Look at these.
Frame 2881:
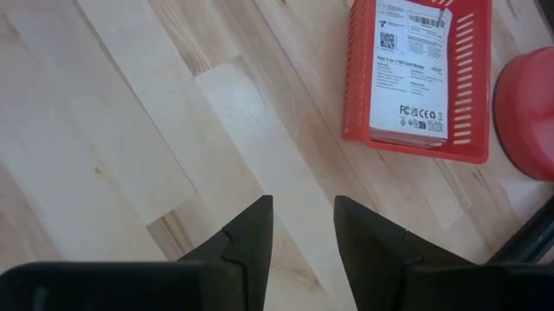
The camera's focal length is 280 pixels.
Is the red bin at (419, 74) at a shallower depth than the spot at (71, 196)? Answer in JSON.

{"value": false}

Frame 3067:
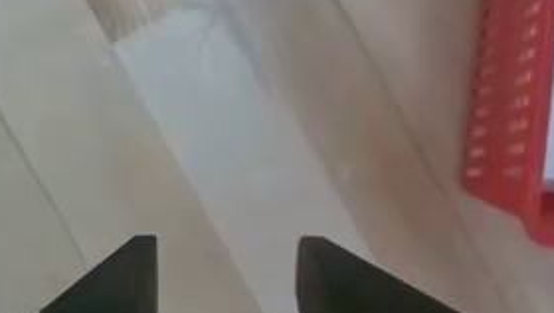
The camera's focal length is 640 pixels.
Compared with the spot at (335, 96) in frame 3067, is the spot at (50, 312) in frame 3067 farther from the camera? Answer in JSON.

{"value": false}

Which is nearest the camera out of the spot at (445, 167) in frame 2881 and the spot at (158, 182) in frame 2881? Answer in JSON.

{"value": "spot at (158, 182) in frame 2881"}

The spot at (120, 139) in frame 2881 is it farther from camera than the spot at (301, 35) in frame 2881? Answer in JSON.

{"value": false}

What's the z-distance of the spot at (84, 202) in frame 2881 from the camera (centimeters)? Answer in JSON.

{"value_cm": 19.0}

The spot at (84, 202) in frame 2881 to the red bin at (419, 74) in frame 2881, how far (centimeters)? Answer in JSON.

{"value_cm": 27.2}

